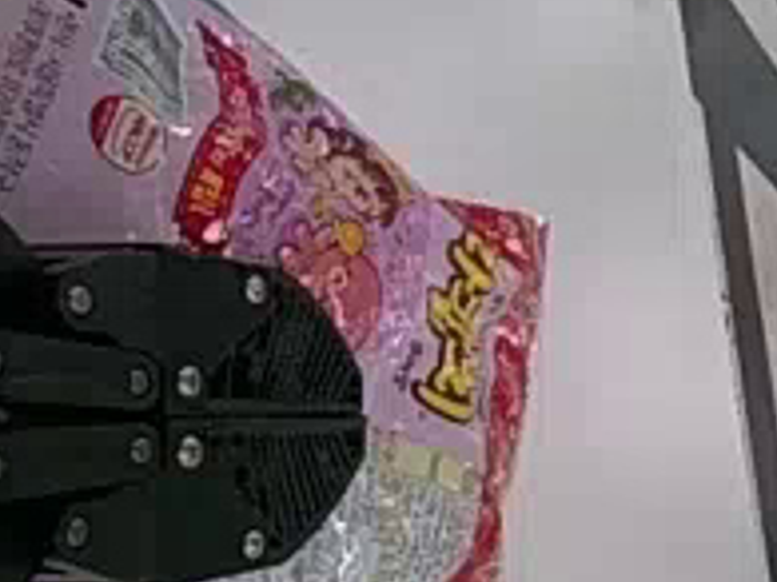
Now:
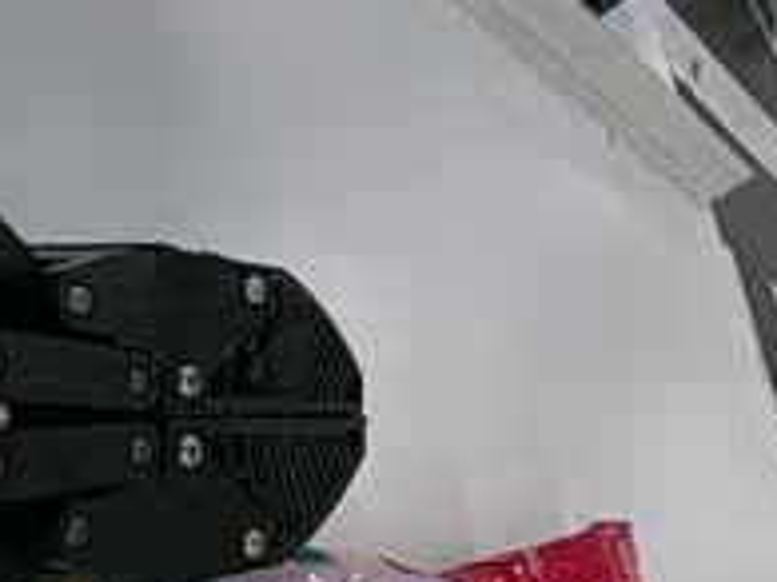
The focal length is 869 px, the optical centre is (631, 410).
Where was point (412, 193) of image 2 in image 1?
out of view
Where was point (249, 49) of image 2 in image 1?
out of view
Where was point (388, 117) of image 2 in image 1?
out of view
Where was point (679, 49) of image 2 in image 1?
out of view
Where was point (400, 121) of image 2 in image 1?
out of view
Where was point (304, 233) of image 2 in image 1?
out of view
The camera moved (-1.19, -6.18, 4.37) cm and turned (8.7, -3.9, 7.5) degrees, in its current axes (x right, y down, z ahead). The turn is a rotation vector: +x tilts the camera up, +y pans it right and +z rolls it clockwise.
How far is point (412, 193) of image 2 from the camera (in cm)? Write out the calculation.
Same point in image 1: out of view, so can't triangulate
Depth ≈ 35.9 cm
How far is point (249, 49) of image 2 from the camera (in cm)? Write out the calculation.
Same point in image 1: out of view, so can't triangulate
Depth ≈ 31.5 cm
